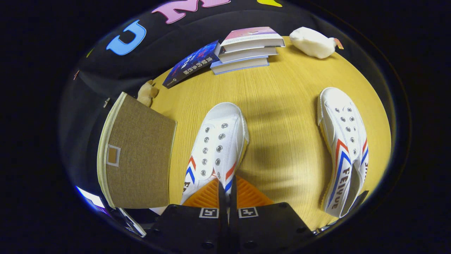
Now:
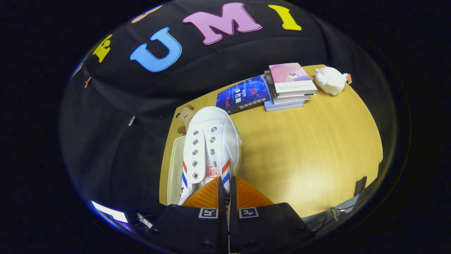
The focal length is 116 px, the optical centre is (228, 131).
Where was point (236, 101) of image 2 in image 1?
[182, 66]
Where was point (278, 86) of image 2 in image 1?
[226, 41]
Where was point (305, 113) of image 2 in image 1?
[270, 74]
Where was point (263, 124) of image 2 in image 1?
[206, 90]
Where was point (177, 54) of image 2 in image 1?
[142, 36]
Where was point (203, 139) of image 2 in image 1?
moved
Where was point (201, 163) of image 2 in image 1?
moved
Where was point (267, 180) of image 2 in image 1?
hidden
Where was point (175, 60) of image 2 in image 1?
[140, 42]
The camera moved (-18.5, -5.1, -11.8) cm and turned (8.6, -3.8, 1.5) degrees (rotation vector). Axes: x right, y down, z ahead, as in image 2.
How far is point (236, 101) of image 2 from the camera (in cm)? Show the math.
In image 1: (182, 66)
Lens distortion: too large to triangulate
Estimated depth ≈ 49.5 cm
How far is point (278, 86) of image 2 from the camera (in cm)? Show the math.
In image 1: (226, 41)
Lens distortion: too large to triangulate
Estimated depth ≈ 37.9 cm
